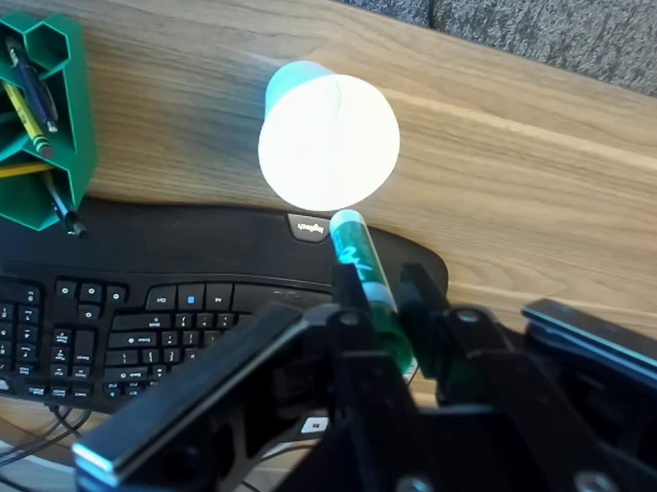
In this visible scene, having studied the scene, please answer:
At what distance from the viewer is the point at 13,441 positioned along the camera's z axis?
1.680 ft

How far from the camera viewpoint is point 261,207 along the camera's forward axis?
44.1 cm

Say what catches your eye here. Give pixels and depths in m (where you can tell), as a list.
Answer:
- white cup (330, 144): 0.307 m
- marker (356, 249)

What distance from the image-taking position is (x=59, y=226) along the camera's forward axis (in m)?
0.39

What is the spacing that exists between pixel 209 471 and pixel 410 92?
0.38 metres

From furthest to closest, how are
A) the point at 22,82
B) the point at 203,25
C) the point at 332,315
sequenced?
the point at 203,25 → the point at 22,82 → the point at 332,315

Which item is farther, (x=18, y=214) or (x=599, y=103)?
(x=599, y=103)

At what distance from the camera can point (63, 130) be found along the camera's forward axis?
30.8 centimetres

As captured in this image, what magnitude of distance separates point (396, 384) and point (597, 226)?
19.65 inches

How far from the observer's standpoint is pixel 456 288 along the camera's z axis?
53.7 cm

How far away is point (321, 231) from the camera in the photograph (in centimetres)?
44.7

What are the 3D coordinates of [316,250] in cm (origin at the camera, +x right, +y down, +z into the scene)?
(-1.1, 0.4, 45.1)

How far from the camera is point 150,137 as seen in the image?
0.39 meters

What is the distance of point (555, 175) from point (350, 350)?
17.02 inches

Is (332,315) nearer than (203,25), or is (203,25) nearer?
(332,315)

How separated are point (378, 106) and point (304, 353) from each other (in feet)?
0.71

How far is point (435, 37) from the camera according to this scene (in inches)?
15.54

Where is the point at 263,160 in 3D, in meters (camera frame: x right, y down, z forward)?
(-0.040, -0.053, 0.307)
